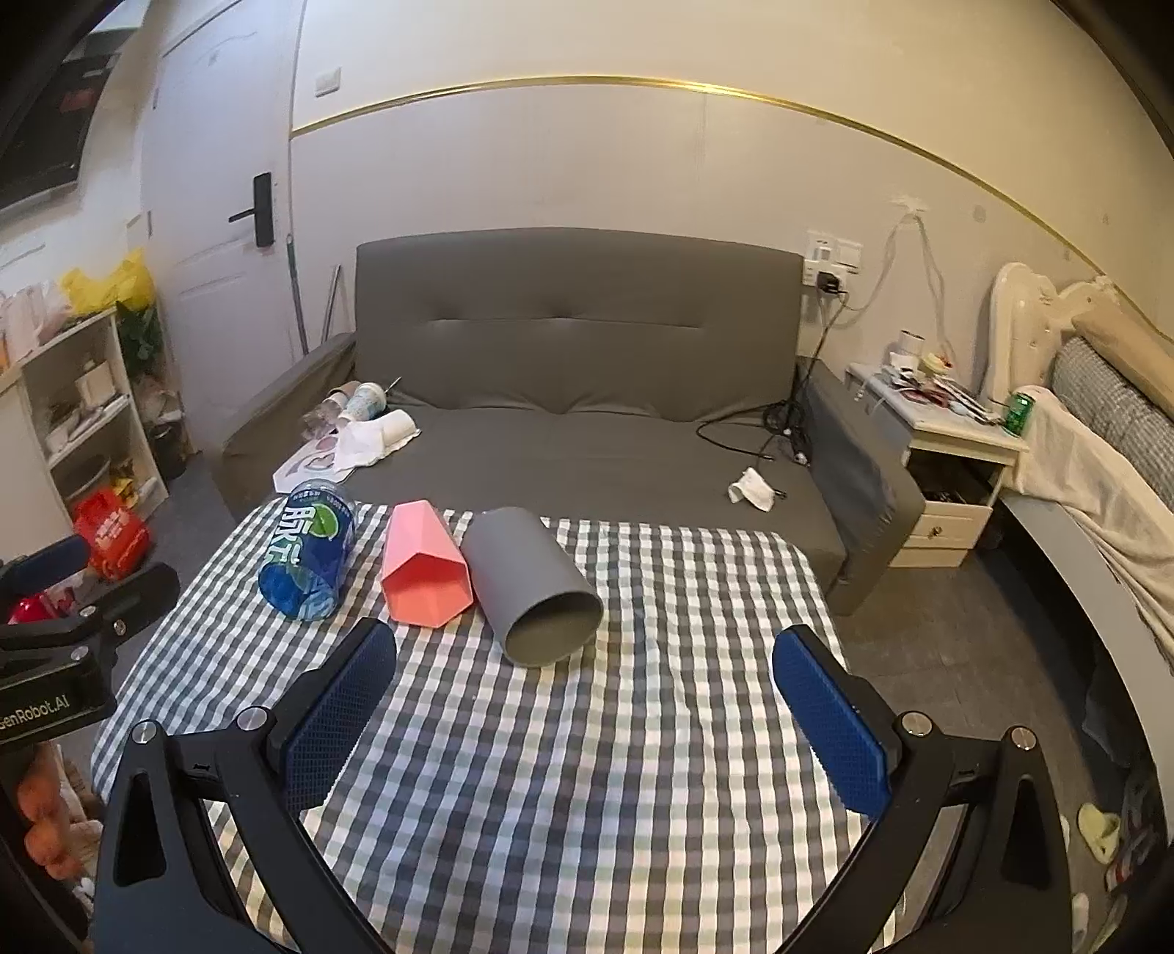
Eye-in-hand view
Query: The grey round cup — real length (cm)?
Result: 11.7
Query: Which of these two is further from the camera: the nightstand, the grey round cup?
Result: nightstand
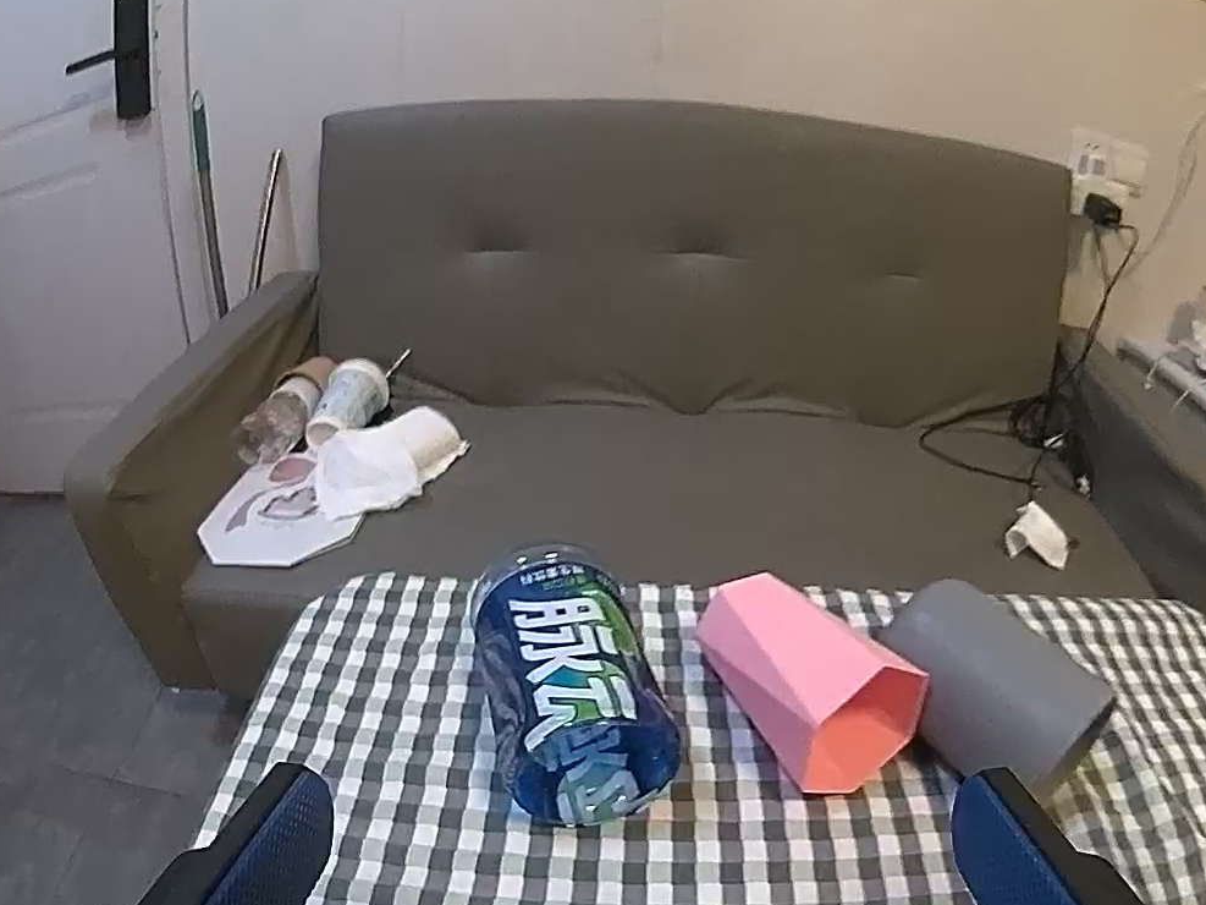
Query: The pink hexagonal cup — real length (cm)?
Result: 10.3
